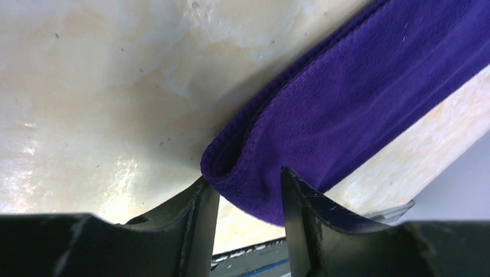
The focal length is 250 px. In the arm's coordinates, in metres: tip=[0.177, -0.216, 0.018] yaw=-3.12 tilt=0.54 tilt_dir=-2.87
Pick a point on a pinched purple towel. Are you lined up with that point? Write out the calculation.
Pinched purple towel: at (375, 76)
Spot straight below the gripper: (249, 170)
Error right in the image ≈ 0.092 m
Error up in the image ≈ 0.038 m
Image right, in the arm's axes = (cos(yaw), sin(yaw)) = (cos(-3.12), sin(-3.12)) = (-1.000, -0.022)
Image up, in the arm's axes = (-sin(yaw), cos(yaw)) = (0.022, -1.000)
Move = error right · image right + error up · image up = 0.092 · (-1.000, -0.022) + 0.038 · (0.022, -1.000) = (-0.091, -0.040) m
Target = tip + move = (0.177, -0.216) + (-0.091, -0.040) = (0.086, -0.256) m
Distance to move = √((-0.091)² + (-0.040)²) = 0.099 m
Lined up (within 0.02 m)? 0.099 ≥ 0.02, so no
